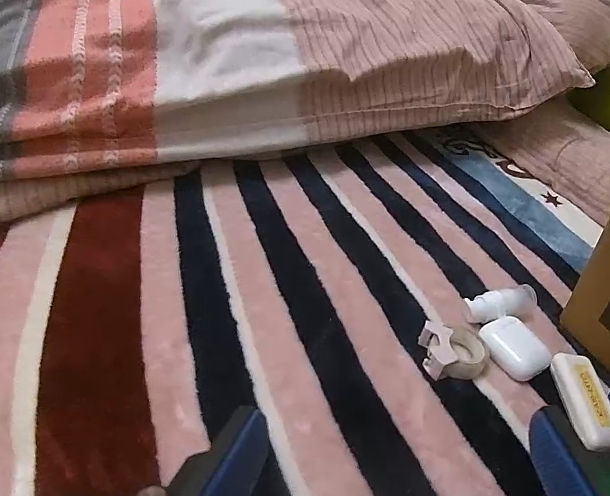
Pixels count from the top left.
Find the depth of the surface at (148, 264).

Along the camera's viewing axis, the surface at (148, 264) is 32.1 centimeters out.

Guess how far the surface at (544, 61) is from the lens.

In camera coordinates, the surface at (544, 61) has a depth of 48.1 centimeters.

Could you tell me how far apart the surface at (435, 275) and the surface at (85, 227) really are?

The actual distance between the surface at (435, 275) and the surface at (85, 227) is close to 32.1 centimeters.

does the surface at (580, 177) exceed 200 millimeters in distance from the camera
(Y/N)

Y

